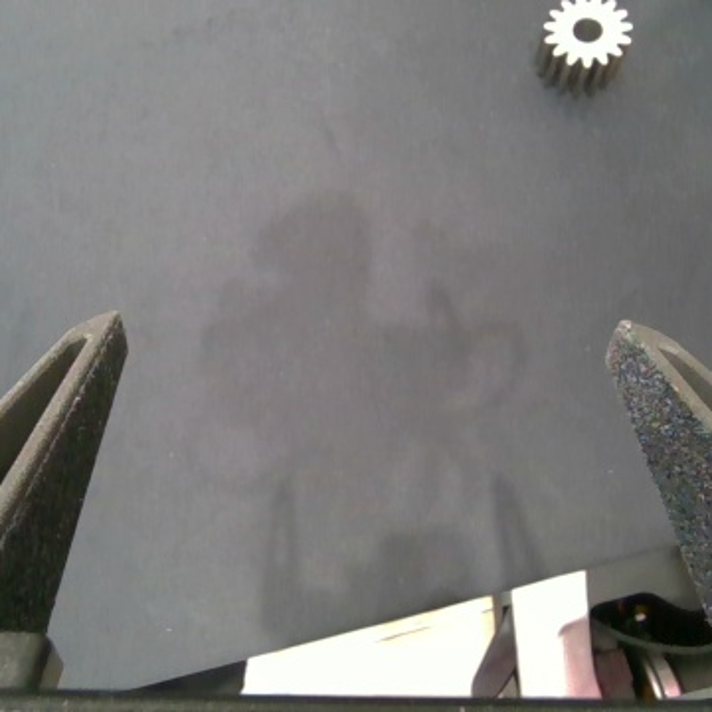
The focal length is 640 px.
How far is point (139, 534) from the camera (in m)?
0.32
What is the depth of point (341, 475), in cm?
31.5
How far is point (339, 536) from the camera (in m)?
0.31
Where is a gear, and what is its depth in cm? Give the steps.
Position in the image: (584, 38)
Edge pixels: (540, 46), (625, 46)
Span in pixels = 625 - 540 = 85 px
Real span ~ 4.1 cm
Depth = focal length * real span / span in pixels = 640 * 4.1 / 85 = 30.9 cm
